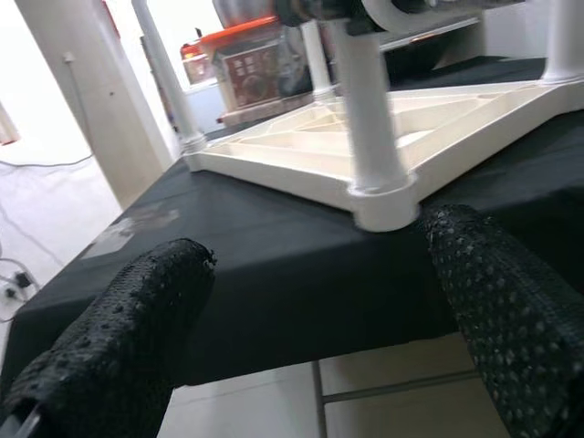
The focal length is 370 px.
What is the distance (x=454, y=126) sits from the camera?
407mm

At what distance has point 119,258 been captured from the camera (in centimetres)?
41.6

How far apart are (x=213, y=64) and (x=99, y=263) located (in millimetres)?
1152

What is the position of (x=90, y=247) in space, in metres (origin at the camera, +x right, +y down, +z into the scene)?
(-0.265, 0.042, 0.481)

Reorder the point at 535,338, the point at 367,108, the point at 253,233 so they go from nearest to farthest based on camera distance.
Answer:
the point at 535,338 < the point at 367,108 < the point at 253,233

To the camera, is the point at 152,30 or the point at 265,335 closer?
the point at 265,335

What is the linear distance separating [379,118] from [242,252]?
6.68 inches

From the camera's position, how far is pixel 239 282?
0.322m

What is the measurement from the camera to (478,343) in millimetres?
75

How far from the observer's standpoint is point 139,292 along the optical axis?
0.067m

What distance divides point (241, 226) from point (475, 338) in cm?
34.1

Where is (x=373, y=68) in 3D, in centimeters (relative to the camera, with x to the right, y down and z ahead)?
(5.7, -10.6, 26.8)

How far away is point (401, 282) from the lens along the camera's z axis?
0.301 meters

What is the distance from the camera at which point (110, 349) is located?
58mm

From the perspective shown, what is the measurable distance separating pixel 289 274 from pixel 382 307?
0.082 meters

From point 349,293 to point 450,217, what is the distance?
0.228m

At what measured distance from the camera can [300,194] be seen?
0.431 m

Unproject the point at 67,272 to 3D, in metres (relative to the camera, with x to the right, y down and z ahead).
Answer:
(-0.262, 0.066, 0.427)

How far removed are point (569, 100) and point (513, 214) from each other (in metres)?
0.246

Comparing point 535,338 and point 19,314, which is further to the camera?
point 19,314

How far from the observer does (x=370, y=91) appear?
272mm

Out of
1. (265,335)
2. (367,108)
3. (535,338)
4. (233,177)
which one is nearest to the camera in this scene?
(535,338)

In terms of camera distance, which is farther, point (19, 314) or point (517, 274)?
point (19, 314)
